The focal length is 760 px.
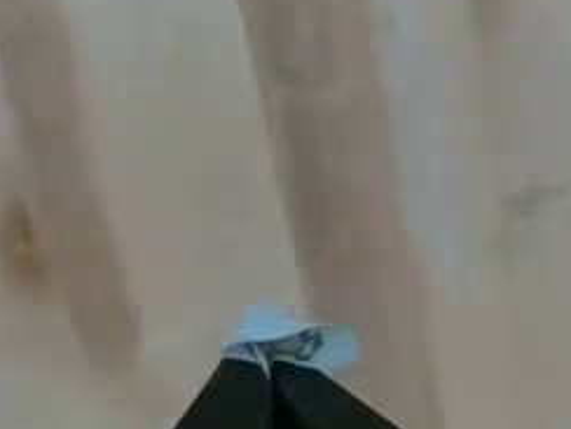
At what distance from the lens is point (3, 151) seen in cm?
13.5

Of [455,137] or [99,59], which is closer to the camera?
[99,59]

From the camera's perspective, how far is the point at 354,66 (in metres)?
0.153

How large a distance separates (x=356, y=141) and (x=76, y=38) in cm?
5.8

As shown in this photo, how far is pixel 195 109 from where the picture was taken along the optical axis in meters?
0.145

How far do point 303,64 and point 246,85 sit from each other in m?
0.012

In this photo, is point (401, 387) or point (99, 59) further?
point (401, 387)

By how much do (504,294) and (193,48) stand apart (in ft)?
0.279

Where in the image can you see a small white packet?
[281,343]

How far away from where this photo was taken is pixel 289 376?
96mm

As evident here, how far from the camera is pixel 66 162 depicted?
5.48 inches

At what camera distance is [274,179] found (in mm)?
151

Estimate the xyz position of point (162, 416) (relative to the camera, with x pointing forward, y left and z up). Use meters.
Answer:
(0.152, 0.025, -0.041)

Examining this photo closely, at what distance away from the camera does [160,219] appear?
14.6 cm

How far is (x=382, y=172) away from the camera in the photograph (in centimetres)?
15.8

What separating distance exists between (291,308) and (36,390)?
5.4 cm

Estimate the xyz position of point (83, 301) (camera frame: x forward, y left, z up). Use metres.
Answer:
(0.144, 0.040, -0.017)
